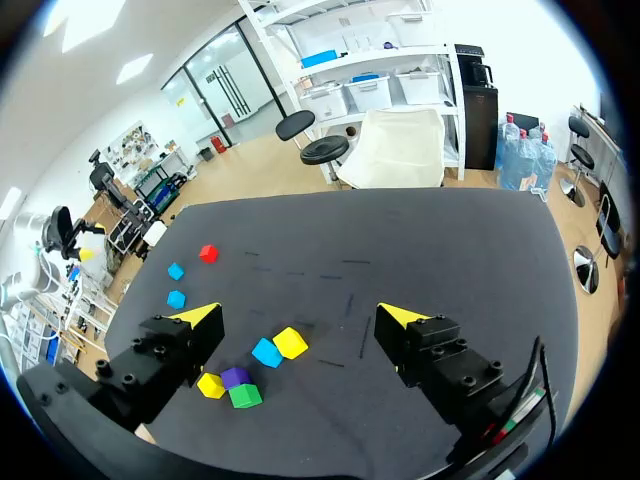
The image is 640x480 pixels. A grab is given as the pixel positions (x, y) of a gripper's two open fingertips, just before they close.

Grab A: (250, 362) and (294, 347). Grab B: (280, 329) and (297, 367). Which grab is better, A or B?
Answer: B

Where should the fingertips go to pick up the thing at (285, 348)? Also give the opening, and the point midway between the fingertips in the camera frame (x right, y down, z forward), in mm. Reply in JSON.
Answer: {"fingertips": [[274, 333], [290, 367]], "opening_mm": 59, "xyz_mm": [-33, 164, 262]}

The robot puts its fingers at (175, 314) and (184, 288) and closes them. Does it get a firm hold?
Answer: Yes

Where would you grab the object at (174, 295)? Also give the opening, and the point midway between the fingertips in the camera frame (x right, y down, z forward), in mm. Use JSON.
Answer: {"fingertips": [[173, 312], [185, 290]], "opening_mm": 62, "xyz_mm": [-292, 159, 405]}

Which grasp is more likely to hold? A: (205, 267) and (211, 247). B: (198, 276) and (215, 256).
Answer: A

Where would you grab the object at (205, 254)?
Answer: [[202, 265], [219, 246]]

